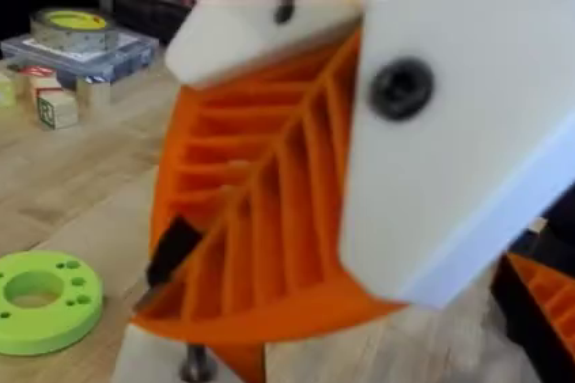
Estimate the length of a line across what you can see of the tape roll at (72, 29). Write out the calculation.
Actual size ≈ 10.6 cm
Edge pixels: (31, 30), (114, 30)
Size in pixels = 114 - 31 = 83 px
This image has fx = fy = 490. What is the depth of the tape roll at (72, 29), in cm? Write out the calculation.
Depth = focal length * actual size / size in pixels = 490 * 10.6 / 83 = 62.6 cm
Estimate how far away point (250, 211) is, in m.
0.12
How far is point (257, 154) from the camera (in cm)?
12.9
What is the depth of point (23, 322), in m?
0.32
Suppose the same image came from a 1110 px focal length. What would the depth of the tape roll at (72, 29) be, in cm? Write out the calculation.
Depth = focal length * actual size / size in pixels = 1110 * 10.6 / 83 = 141.8 cm
